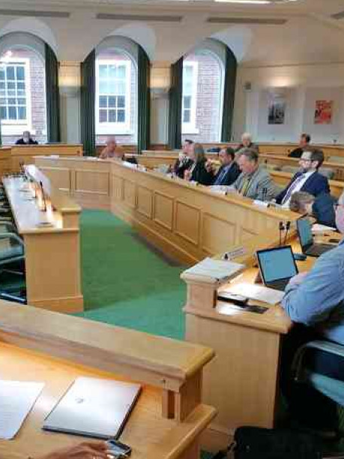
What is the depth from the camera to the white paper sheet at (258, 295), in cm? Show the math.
Edge pixels: (229, 286), (282, 298)
Real span across the line of sight ≈ 29.4 cm
Span in the image = sqrt((282 - 229)^2 + (298 - 286)^2) = 54 px
Focal length ≈ 540 px
Distance from the camera = focal length * real span / span in the image = 540 * 29.4 / 54 = 294.0 cm
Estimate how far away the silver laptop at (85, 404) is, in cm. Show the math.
Edge pixels: (43, 428), (140, 386)
Real span across the line of sight ≈ 30.6 cm
Span in the image = sqrt((140 - 43)^2 + (428 - 386)^2) = 106 px
Distance from the camera = focal length * real span / span in the image = 540 * 30.6 / 106 = 155.9 cm
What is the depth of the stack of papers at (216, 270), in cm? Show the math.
Edge pixels: (184, 270), (242, 271)
Real span across the line of sight ≈ 29.2 cm
Span in the image = sqrt((242 - 184)^2 + (271 - 270)^2) = 58 px
Distance from the camera = focal length * real span / span in the image = 540 * 29.2 / 58 = 271.9 cm
